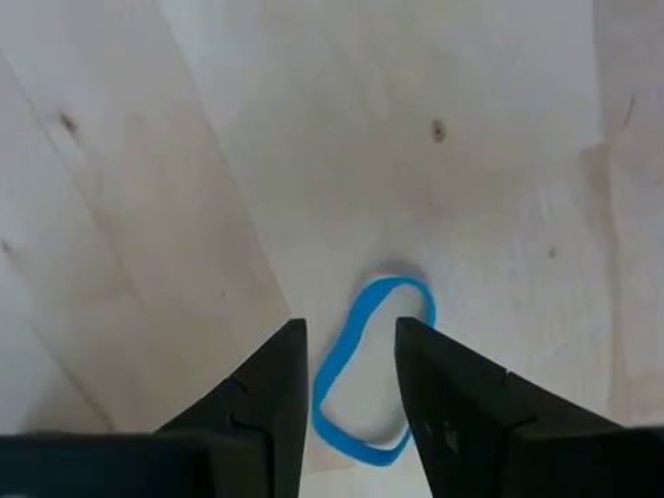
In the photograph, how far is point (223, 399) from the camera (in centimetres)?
6.6

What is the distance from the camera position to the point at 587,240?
4.82 inches

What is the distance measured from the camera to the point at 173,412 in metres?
0.16

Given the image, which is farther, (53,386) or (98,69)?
(53,386)

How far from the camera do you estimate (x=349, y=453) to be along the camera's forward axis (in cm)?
16.0

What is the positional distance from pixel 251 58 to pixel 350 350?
89mm

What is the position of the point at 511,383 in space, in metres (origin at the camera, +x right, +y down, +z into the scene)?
(0.028, 0.021, 0.071)

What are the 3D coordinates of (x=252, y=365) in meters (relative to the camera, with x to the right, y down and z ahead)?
(-0.014, 0.020, 0.077)

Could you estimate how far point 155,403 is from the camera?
0.16 meters

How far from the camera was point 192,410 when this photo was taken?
6.2cm

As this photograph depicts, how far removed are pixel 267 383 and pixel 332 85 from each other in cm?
7.4

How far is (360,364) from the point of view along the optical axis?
0.14m

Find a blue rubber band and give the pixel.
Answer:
[338,363]

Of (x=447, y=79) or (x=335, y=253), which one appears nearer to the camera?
(x=447, y=79)

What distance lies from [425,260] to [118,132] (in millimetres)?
92

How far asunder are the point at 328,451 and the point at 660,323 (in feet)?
0.37

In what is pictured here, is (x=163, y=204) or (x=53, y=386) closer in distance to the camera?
(x=163, y=204)

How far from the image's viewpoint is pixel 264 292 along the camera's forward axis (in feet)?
0.45
